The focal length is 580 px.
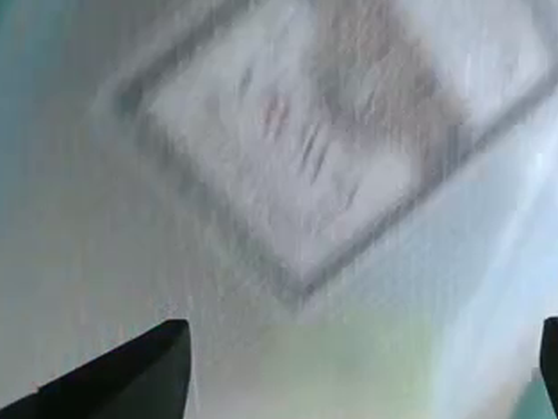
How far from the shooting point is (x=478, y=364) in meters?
0.231

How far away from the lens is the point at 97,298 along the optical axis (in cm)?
17.8

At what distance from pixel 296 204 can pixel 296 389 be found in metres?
0.072

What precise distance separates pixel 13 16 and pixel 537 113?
165 millimetres

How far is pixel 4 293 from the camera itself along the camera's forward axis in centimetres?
17.0

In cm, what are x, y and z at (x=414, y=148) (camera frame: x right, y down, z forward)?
(4.5, -2.0, 19.1)

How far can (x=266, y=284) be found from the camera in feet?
0.631

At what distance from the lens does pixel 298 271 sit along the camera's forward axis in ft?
0.637

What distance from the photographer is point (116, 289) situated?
0.179m

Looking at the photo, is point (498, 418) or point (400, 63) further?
point (498, 418)

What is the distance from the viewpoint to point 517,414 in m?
0.248

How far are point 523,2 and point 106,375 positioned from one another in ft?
0.564

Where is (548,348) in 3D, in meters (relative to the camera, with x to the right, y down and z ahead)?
(0.049, 0.025, 0.101)

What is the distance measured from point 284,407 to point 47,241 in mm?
103

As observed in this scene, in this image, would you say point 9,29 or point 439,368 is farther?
point 439,368

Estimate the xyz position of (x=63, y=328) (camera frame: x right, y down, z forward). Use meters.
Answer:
(-0.065, 0.037, 0.178)

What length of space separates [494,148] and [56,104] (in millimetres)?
141

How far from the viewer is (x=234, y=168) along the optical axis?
17.6 cm

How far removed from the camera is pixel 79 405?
0.231 feet

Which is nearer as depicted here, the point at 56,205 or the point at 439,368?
the point at 56,205

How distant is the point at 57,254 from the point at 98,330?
0.093ft
